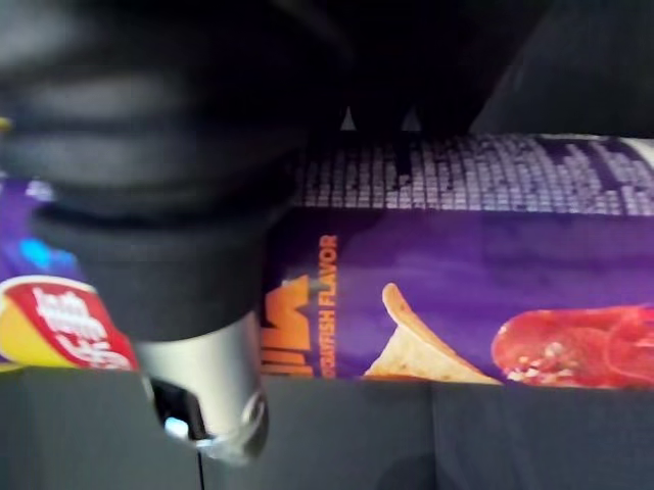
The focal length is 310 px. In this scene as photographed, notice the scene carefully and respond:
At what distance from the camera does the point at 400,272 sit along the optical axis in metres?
0.070

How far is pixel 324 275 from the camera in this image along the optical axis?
0.232 ft

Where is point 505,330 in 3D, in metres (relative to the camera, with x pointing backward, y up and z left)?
(-0.073, -0.017, -0.044)

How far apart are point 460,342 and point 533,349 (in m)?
0.017

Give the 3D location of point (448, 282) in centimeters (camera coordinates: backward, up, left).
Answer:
(-7.0, -0.6, -2.9)

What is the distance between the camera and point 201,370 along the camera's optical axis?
0.063m

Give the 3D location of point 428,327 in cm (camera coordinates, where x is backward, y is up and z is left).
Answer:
(-7.3, -1.7, -2.6)

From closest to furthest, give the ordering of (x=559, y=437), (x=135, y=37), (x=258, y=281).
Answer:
1. (x=135, y=37)
2. (x=258, y=281)
3. (x=559, y=437)

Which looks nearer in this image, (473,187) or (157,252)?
(157,252)

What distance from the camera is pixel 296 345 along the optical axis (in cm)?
7.7

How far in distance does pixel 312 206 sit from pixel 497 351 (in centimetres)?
5.7

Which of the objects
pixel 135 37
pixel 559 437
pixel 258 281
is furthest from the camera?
pixel 559 437

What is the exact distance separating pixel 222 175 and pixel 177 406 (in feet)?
0.168

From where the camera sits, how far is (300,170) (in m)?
0.076

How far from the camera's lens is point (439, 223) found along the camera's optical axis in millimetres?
69

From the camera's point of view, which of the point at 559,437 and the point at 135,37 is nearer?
the point at 135,37

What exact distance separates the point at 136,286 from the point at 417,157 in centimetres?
6.9

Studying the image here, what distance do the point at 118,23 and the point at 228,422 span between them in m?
0.073

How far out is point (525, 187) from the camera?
72mm

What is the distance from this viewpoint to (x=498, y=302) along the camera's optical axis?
0.070 metres

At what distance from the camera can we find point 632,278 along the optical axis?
0.219ft

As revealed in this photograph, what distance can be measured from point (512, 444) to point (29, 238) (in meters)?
0.336
